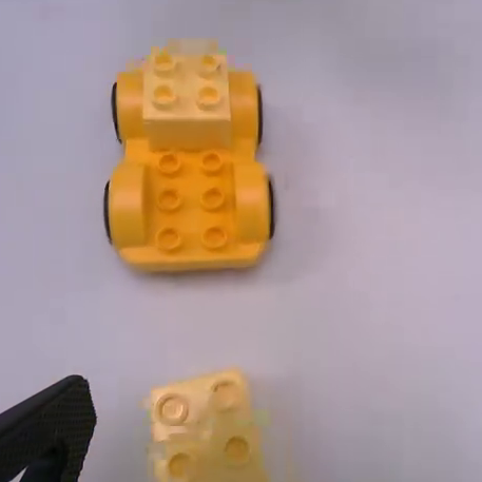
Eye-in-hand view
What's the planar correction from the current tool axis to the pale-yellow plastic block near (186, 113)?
Left by 1.5 inches, then up by 2.0 inches
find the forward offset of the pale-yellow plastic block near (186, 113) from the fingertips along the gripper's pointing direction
Approx. 3.3 inches
